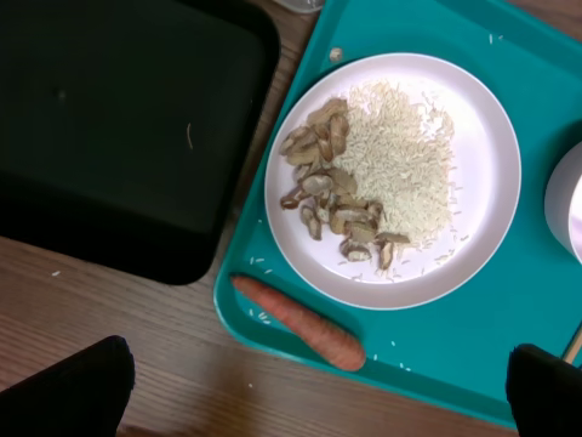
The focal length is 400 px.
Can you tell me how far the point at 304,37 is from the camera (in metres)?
0.268

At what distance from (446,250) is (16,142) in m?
0.325

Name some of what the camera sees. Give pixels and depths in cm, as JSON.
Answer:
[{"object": "teal tray", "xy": [514, 317], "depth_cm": 33.0}, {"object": "orange sausage stick", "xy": [295, 322], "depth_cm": 30.3}, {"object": "black tray", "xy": [79, 121], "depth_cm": 28.1}]

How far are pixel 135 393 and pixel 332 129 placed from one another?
27.7 cm

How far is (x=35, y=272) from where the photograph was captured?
0.313m

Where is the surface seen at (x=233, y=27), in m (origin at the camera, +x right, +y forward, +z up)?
(-0.038, 0.264, 0.127)

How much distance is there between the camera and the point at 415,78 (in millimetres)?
270

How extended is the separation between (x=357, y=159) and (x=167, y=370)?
0.236 meters

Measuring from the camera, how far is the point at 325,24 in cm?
25.5

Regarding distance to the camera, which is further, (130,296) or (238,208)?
(130,296)

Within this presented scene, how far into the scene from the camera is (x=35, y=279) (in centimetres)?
31.5

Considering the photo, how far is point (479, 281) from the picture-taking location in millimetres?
320

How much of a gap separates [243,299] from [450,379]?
0.203 metres

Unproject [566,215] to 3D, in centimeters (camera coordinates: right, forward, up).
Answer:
(19.2, 25.8, 0.2)

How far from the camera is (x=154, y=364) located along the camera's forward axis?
33.8 cm

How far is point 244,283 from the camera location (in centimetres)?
30.2

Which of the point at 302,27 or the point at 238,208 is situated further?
the point at 238,208

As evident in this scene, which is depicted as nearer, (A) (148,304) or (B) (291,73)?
(B) (291,73)
